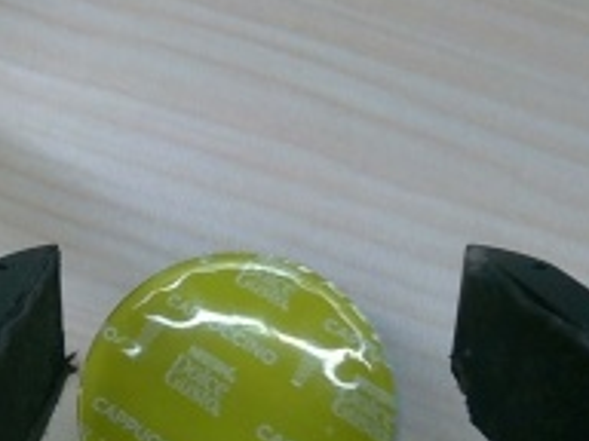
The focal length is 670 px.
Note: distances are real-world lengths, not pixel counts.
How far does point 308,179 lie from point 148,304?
7.5 centimetres

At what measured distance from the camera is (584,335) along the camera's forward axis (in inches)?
2.85

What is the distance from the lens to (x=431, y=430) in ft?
0.482

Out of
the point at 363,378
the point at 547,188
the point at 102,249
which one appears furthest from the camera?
the point at 547,188

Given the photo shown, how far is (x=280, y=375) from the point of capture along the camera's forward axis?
0.356 ft

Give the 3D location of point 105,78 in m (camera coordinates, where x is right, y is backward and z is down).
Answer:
(-0.052, -0.179, -0.039)

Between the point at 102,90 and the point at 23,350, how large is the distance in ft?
0.380

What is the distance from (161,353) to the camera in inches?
3.92

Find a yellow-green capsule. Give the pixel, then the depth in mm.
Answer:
(240,408), 105 mm

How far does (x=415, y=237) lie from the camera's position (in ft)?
0.554

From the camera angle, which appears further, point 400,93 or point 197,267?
point 400,93

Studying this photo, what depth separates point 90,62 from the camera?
181 millimetres

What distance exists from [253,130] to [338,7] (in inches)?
2.02

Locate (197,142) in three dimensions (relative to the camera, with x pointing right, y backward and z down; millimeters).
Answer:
(-26, -173, -20)

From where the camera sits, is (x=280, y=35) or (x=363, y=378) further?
(x=280, y=35)

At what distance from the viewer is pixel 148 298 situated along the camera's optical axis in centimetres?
11.0

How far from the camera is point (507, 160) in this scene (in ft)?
0.601

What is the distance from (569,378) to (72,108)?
0.463 ft
